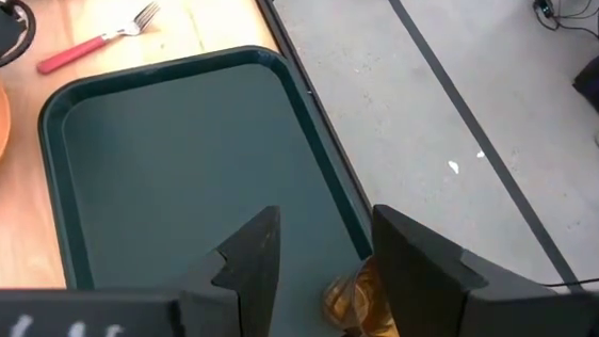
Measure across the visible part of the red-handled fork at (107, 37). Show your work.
Physical size ≈ 19.2 cm
Edges: (41, 73), (156, 12)
Size in pixels = √((156 − 41)² + (73 − 12)²) = 130 px
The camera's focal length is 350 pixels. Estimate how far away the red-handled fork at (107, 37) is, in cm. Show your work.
Distance = focal length × physical size ÷ size in pixels = 350 × 19.2 ÷ 130 = 51.7 cm
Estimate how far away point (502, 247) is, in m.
1.511
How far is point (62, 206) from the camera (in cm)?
40.3
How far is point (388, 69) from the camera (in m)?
1.801
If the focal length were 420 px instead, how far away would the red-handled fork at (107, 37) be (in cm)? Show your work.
Distance = focal length × physical size ÷ size in pixels = 420 × 19.2 ÷ 130 = 62.0 cm
